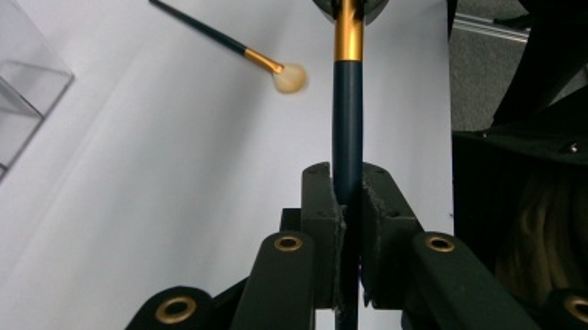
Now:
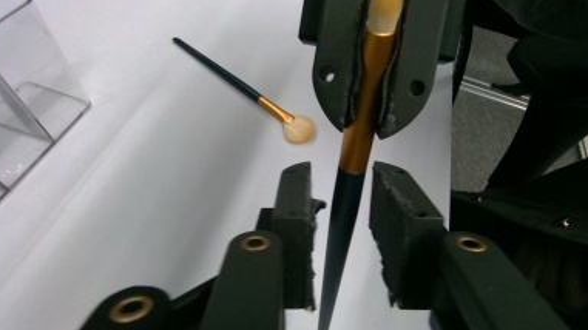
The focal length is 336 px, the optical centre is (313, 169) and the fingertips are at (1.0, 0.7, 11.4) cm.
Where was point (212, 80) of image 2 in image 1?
[194, 38]
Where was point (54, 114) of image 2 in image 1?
[39, 90]
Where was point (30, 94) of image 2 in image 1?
[11, 73]
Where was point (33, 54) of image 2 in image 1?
[7, 31]
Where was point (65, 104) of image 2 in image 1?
[48, 78]
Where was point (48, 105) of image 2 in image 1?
[32, 82]
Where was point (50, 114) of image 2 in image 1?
[35, 91]
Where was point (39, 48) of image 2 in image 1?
[12, 24]
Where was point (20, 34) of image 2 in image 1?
out of view
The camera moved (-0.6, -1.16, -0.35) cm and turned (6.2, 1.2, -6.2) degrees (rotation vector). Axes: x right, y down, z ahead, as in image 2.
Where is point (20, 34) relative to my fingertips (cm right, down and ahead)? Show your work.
In image 1: out of view, so can't triangulate
Depth ≈ 18.6 cm
Right of the camera ≈ -16.4 cm
Down from the camera ≈ -7.6 cm
From the fingertips = (right, down, depth) − fingertips = (-16.4, -7.6, 18.6) − (1.0, 0.7, 11.4) = (-17.4, -8.3, 7.2) cm
Between the fingers? no
